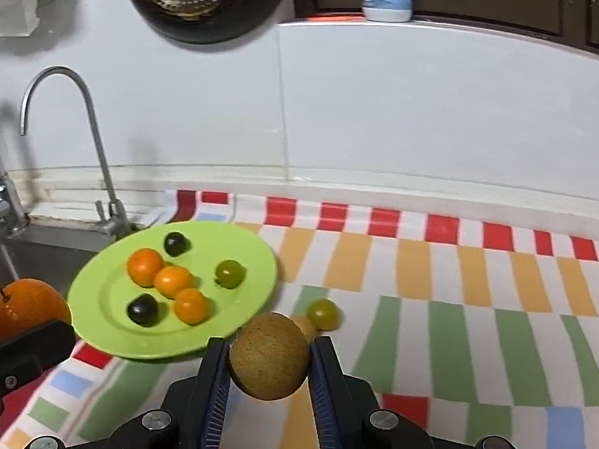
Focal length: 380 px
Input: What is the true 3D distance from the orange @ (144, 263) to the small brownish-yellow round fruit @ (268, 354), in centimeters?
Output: 29.5 cm
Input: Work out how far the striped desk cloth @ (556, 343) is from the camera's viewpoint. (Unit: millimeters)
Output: 269 mm
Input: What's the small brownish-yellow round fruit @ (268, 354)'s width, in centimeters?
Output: 2.3 cm
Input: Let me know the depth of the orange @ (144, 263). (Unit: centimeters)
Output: 37.2 cm
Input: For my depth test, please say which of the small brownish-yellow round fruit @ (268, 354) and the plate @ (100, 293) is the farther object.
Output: The plate
